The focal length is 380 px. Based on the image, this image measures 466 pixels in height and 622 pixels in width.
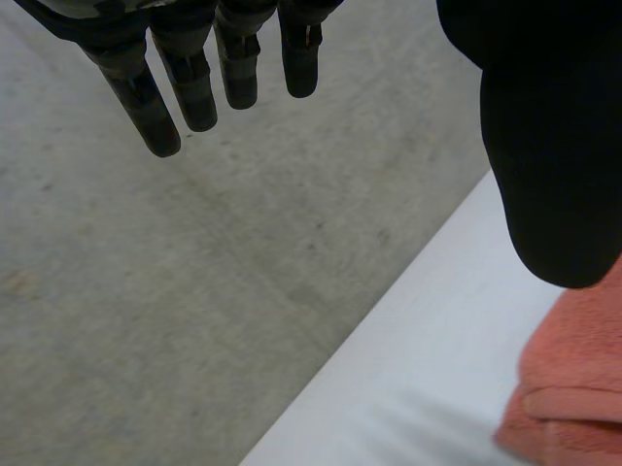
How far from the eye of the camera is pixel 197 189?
616 mm

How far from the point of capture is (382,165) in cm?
72.4

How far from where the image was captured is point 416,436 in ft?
1.05

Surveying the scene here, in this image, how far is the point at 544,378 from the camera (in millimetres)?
260

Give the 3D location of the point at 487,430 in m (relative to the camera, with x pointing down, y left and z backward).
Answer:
(0.138, -0.124, -0.268)

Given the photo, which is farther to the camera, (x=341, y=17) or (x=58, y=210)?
(x=341, y=17)

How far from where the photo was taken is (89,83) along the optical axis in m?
0.60

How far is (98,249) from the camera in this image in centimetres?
55.8

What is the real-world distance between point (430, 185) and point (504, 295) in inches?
15.74

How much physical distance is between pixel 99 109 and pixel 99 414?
0.45 m

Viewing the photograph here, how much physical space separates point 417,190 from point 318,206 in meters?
0.21

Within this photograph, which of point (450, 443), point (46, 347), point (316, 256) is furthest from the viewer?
point (316, 256)

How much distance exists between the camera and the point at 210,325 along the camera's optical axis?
58.6 cm

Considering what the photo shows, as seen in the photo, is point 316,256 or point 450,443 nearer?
point 450,443

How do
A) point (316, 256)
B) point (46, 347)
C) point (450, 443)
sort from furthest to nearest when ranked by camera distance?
point (316, 256) → point (46, 347) → point (450, 443)

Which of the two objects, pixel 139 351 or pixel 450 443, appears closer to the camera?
pixel 450 443

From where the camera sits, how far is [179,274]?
1.921 feet

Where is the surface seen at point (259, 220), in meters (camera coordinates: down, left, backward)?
(-0.026, 0.088, -0.636)

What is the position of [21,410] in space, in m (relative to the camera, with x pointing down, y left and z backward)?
(0.229, 0.382, -0.498)

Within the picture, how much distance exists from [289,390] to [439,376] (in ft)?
1.02

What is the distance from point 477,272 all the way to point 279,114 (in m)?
0.43

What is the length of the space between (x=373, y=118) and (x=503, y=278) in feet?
1.43

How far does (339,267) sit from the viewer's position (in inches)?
26.12
